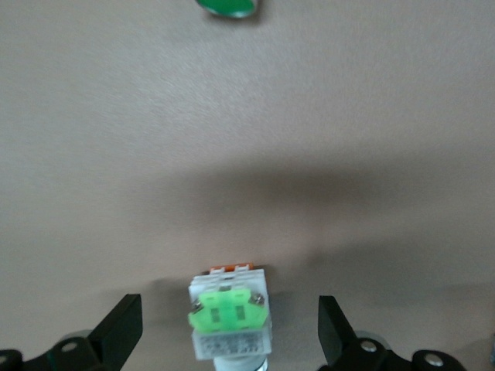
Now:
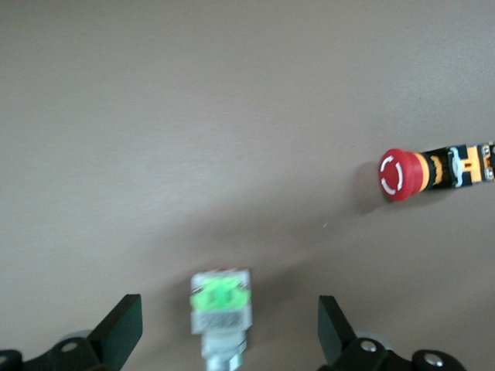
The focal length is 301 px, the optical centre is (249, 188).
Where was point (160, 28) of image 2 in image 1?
out of view
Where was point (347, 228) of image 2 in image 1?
out of view
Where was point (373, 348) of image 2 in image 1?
on the gripper
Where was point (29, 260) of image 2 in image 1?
out of view
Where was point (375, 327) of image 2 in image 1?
[483, 14]
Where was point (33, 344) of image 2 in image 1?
out of view
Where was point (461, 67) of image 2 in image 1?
out of view
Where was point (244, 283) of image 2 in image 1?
moved
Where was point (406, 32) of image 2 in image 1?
out of view
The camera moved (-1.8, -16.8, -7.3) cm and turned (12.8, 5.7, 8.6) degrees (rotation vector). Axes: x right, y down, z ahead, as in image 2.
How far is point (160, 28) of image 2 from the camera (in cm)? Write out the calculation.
Same point in image 1: out of view, so can't triangulate
Depth ≈ 22.9 cm
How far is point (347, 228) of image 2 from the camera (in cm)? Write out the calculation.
Same point in image 1: out of view, so can't triangulate
Depth ≈ 23.5 cm
